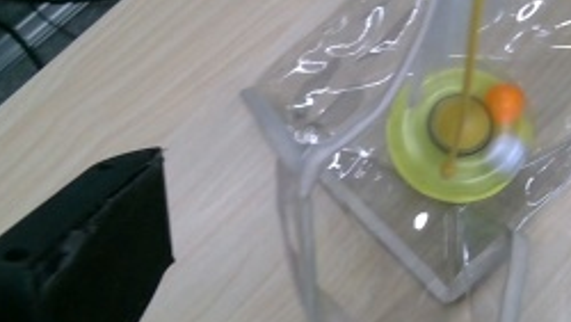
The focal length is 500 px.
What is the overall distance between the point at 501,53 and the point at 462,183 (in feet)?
0.369

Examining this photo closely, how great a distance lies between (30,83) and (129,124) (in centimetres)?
9.5

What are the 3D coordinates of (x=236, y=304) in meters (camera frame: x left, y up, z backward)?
(0.032, -0.098, -0.350)

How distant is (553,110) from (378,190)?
13.4 cm

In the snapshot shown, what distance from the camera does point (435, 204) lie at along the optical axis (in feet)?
1.064

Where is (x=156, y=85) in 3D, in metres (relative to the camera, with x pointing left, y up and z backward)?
(0.097, 0.058, -0.395)

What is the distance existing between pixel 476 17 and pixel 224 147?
207mm

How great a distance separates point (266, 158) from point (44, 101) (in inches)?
7.40

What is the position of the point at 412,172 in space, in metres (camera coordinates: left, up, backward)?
(-0.078, -0.007, -0.299)

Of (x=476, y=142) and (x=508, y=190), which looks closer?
(x=476, y=142)

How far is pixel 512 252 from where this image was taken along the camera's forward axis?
28.0cm

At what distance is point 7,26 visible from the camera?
4.001 ft

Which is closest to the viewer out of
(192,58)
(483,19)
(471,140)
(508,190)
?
(471,140)

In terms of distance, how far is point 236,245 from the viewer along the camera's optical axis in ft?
1.173

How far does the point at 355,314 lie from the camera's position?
1.084ft

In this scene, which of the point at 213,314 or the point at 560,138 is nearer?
the point at 560,138

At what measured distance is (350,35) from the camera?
36.5 centimetres

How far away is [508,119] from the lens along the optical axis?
0.909ft

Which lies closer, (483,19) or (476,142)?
(476,142)

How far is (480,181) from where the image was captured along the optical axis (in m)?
0.287

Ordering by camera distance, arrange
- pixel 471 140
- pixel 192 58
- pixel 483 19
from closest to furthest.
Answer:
pixel 471 140
pixel 483 19
pixel 192 58

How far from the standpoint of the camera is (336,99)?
0.358m

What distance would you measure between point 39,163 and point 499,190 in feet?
1.117
